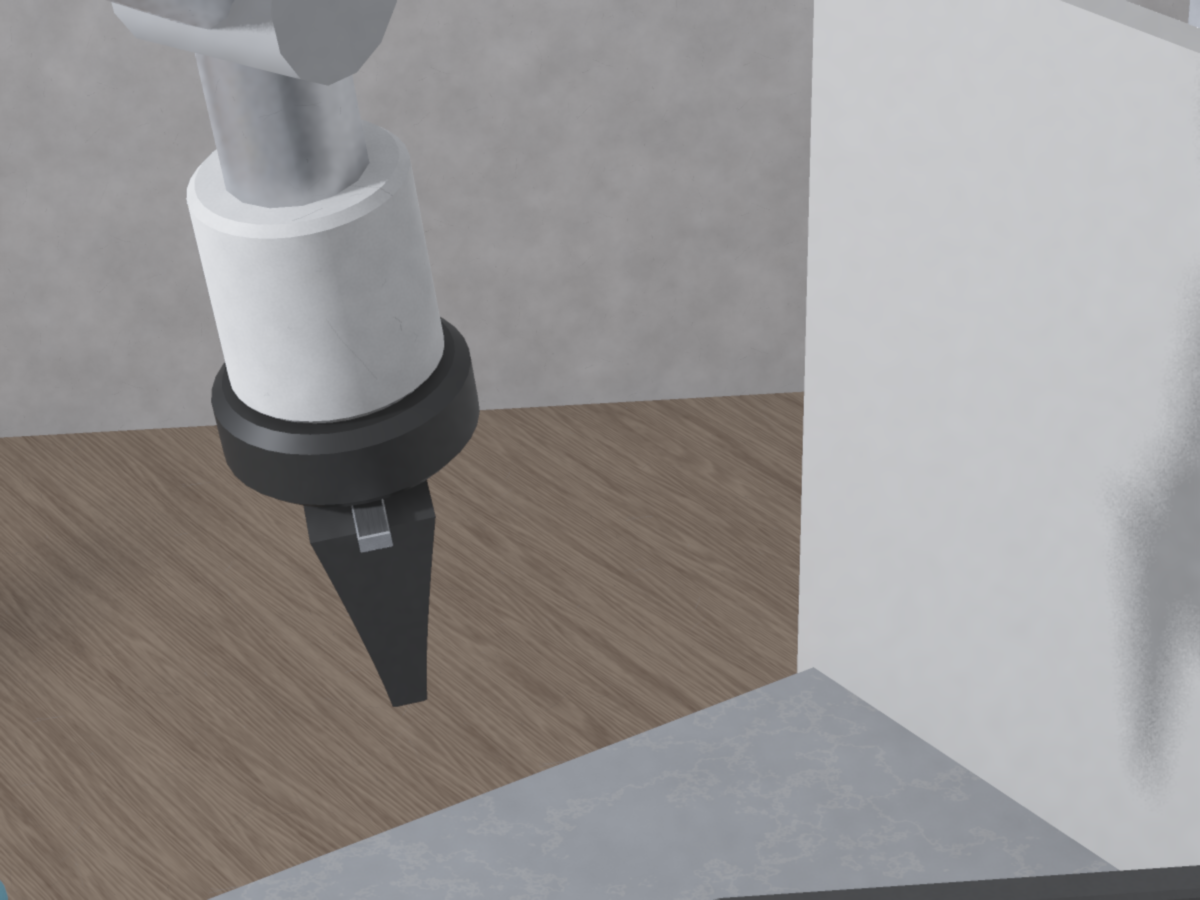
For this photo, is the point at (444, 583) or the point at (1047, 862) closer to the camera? I'd say the point at (1047, 862).
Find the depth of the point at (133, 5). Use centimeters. That's 87.1 cm.
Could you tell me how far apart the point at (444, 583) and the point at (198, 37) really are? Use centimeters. That's roughly 216.0 cm.
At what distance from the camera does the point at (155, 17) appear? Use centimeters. Looks like 91.1 cm.
